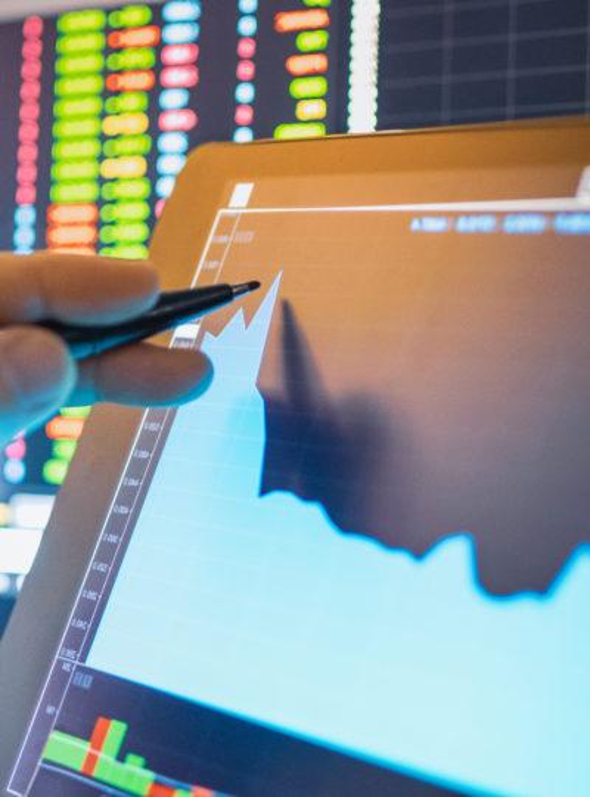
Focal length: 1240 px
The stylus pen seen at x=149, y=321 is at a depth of 31.7 centimetres.
